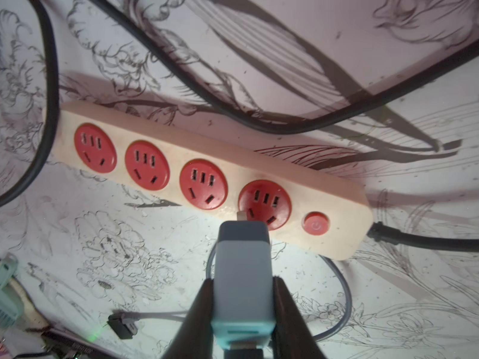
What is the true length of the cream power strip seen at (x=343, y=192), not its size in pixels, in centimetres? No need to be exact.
~23 cm.
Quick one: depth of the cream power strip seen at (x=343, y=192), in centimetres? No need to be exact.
~13 cm.
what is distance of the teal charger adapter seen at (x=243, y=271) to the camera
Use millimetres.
~88 mm.
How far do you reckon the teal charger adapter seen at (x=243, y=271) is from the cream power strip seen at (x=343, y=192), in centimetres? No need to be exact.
~8 cm.
